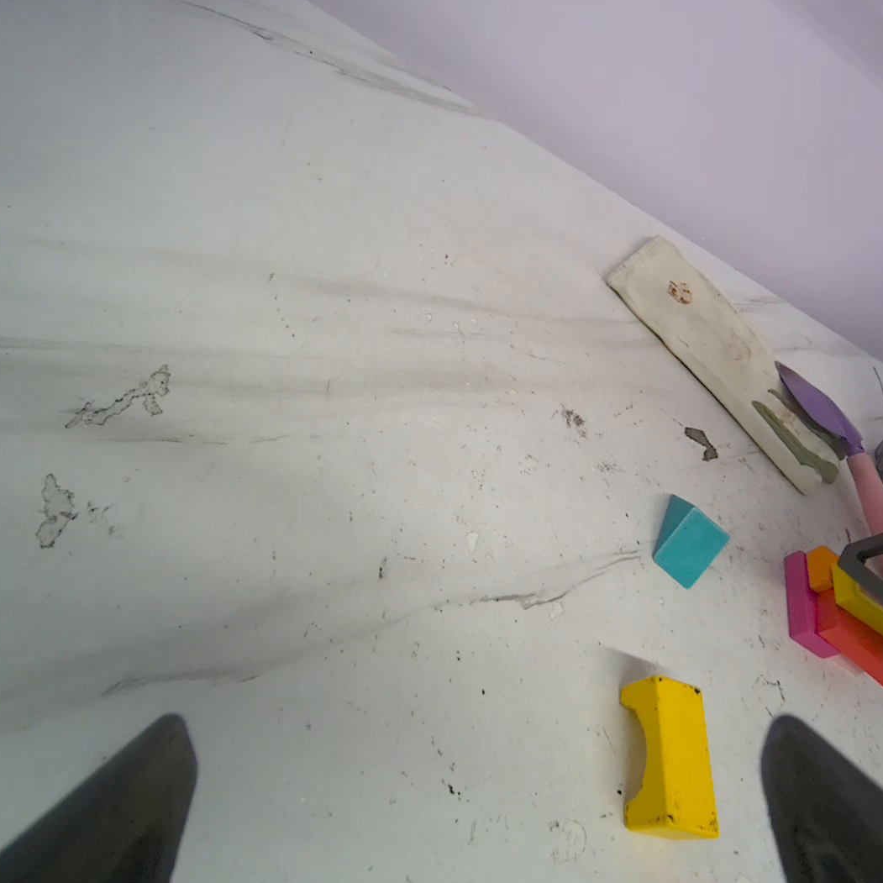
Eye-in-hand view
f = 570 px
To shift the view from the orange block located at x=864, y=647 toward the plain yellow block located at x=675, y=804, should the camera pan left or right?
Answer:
Left.
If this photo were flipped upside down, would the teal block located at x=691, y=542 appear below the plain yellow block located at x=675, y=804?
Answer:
Yes.
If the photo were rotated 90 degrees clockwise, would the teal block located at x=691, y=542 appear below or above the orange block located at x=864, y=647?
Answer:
Above.
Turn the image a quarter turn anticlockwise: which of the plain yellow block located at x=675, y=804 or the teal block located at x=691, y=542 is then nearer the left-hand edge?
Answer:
The teal block.
